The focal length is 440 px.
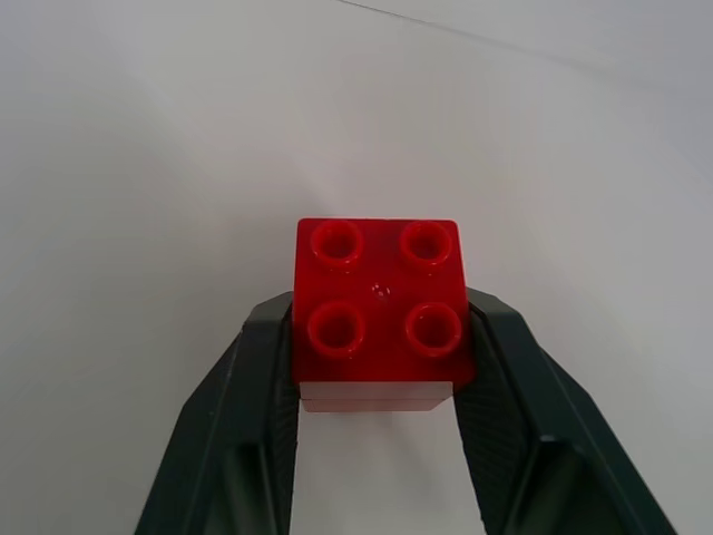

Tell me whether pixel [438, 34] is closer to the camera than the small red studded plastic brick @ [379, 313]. No
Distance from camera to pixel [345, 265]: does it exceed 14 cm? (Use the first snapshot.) No
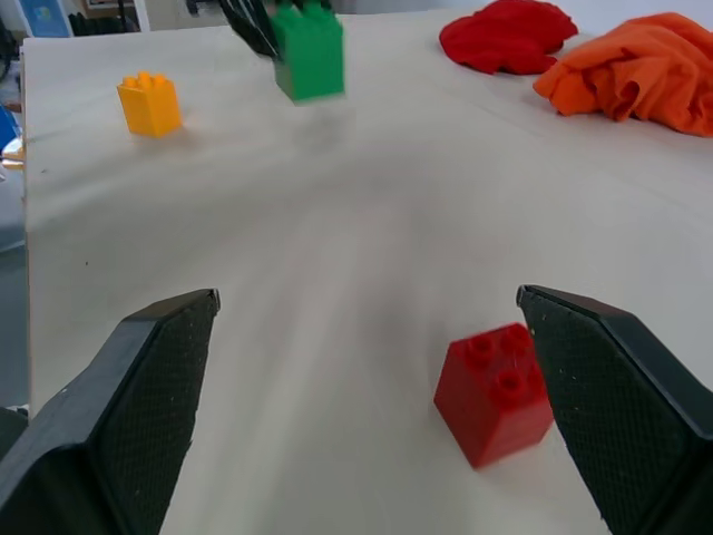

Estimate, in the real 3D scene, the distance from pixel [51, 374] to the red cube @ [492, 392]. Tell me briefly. About 17.7 cm.
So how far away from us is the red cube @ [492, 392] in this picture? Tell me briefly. Looks like 13.9 cm.
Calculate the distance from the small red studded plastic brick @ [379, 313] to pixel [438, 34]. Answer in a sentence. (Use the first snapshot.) The distance is about 15.2 cm.
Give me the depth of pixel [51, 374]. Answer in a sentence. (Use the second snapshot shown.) It's 18.4 cm away.
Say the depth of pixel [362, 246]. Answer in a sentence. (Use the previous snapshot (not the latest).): I'd say 8.0 cm.
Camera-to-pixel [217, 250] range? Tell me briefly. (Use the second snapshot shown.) Roughly 25.2 cm.
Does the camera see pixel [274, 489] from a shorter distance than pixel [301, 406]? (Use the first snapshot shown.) Yes
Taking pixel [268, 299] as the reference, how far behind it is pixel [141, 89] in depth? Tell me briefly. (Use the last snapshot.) About 10.6 cm.
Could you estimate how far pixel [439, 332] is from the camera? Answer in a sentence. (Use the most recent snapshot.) Its depth is about 20.5 cm.
